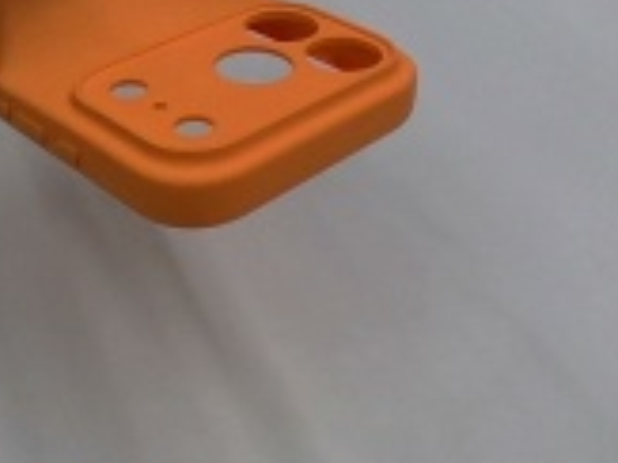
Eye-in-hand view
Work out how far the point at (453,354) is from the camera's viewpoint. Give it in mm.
262 millimetres
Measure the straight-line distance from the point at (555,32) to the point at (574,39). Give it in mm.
10 millimetres
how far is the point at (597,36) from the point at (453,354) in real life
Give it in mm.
242 millimetres
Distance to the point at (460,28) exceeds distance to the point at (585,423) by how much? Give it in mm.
162 millimetres
